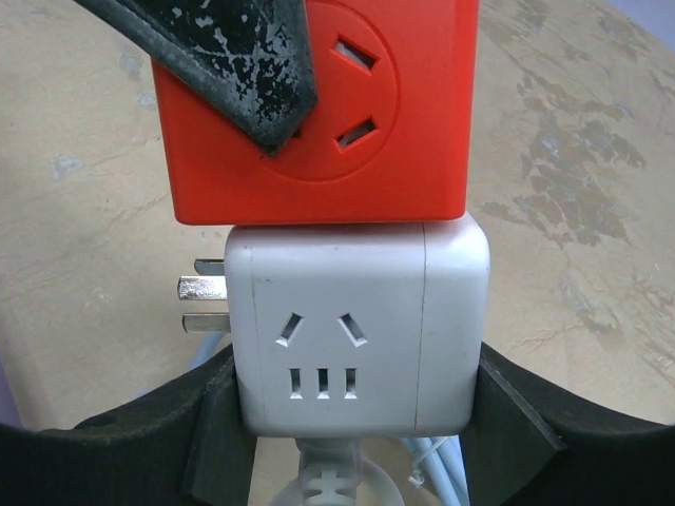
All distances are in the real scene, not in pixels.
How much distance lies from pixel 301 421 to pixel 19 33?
0.346 meters

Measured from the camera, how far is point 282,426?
0.110 metres

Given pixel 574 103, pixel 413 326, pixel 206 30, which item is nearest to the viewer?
pixel 206 30

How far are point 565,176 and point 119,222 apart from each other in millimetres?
313

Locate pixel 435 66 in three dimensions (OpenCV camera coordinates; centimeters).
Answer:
(1.8, -3.4, 8.2)

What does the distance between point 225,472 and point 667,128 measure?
1.526 feet

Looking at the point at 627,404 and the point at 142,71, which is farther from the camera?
the point at 142,71

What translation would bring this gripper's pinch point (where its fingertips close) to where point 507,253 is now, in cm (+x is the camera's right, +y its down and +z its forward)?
(10.8, -2.8, 15.4)

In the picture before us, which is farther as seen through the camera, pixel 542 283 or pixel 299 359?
pixel 542 283

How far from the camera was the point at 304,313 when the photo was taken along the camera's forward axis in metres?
0.099

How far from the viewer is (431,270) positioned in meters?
0.095

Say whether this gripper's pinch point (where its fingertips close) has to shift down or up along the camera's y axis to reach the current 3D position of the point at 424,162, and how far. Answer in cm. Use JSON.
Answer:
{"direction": "up", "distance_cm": 4.6}

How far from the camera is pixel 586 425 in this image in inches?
2.62

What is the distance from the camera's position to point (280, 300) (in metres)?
0.098

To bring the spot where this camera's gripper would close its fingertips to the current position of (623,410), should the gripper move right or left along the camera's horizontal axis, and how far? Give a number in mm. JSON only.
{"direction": "right", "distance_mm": 167}

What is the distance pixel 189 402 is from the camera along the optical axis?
0.283 feet

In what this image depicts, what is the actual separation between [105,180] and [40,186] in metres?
0.034

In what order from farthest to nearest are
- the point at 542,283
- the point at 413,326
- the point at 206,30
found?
the point at 542,283
the point at 413,326
the point at 206,30

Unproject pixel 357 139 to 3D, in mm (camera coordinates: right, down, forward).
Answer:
(4, -21, 86)

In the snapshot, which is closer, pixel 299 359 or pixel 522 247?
pixel 299 359

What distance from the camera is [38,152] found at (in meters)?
0.279

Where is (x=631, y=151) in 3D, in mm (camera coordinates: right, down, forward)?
(249, -86, 372)

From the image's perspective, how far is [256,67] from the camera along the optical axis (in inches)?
2.99

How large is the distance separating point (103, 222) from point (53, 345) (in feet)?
0.234

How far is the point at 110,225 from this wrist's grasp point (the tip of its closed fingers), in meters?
0.185

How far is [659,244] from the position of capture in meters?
0.330

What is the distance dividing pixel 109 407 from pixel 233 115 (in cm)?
19.6
